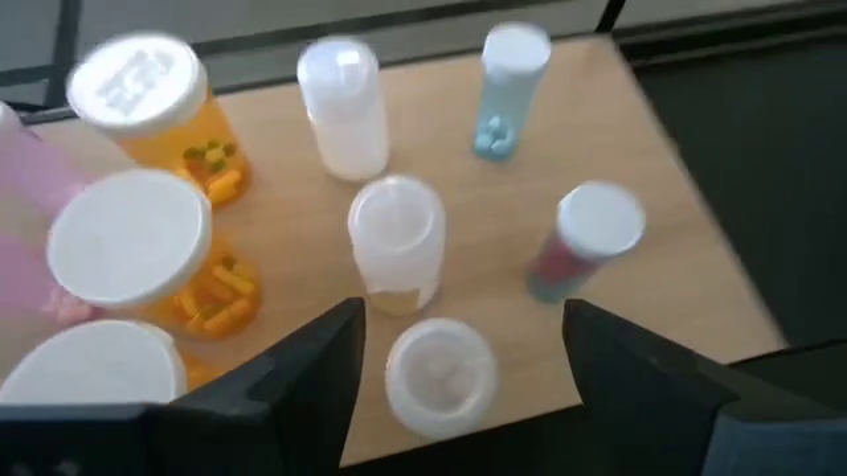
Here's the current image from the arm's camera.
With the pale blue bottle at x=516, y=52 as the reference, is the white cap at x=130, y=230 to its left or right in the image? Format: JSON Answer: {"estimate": "left"}
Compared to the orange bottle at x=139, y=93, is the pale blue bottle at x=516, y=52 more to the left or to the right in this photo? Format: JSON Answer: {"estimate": "right"}
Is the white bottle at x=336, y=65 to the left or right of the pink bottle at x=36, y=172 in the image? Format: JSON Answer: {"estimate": "right"}
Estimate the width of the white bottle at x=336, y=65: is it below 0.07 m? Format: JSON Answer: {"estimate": true}
